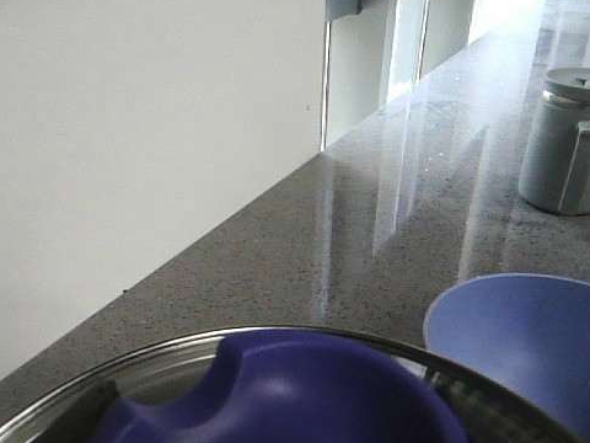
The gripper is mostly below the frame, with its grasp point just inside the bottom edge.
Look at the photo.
distance from fingertips to the blue bowl seen at x=574, y=346 (mm)?
346 mm

